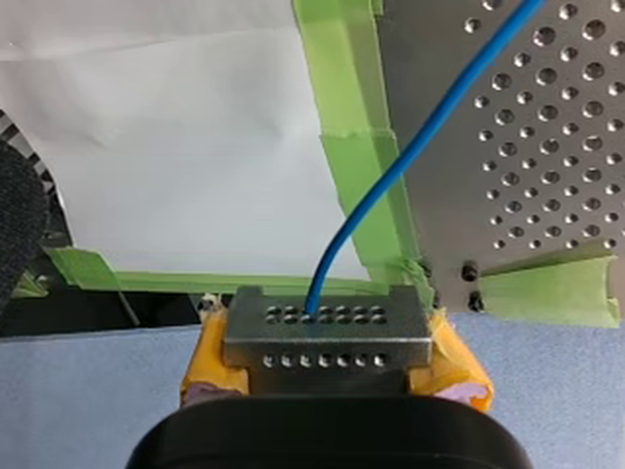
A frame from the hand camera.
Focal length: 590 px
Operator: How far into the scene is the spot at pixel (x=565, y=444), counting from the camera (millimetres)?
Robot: roughly 482mm
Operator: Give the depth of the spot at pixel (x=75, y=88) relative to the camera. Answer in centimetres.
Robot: roughly 39.5cm
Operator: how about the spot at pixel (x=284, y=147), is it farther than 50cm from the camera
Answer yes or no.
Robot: no
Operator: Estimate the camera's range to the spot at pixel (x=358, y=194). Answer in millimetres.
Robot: roughly 365mm
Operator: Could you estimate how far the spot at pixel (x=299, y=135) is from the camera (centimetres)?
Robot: roughly 34.6cm
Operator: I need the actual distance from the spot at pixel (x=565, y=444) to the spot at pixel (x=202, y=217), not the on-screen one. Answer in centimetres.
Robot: roughly 34.8cm
